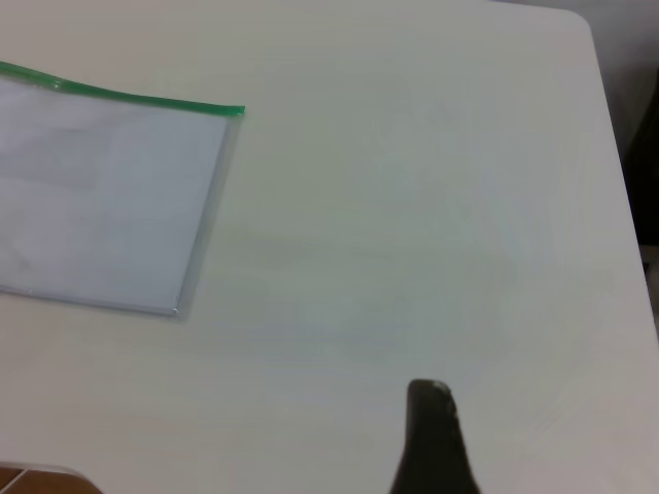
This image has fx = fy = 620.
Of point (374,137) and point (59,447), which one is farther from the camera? It's point (374,137).
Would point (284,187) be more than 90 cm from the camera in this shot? No.
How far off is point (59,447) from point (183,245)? It's about 18.1 cm.
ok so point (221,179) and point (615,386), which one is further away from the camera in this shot I think point (221,179).
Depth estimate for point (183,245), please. Close to 53.4 cm.
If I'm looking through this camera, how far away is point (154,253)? 52.8 cm.
